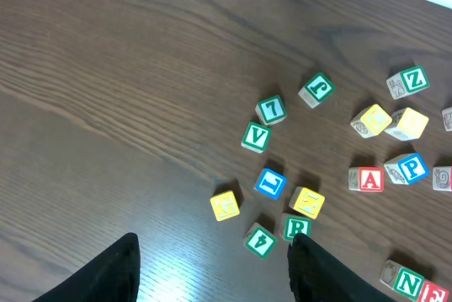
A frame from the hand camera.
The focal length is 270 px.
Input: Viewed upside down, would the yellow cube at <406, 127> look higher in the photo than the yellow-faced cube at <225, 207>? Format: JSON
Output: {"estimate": "no"}
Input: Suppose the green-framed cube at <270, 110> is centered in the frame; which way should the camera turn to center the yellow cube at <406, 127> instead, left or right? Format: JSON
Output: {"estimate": "right"}
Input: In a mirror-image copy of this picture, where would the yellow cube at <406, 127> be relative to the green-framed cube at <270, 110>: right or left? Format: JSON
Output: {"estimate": "left"}
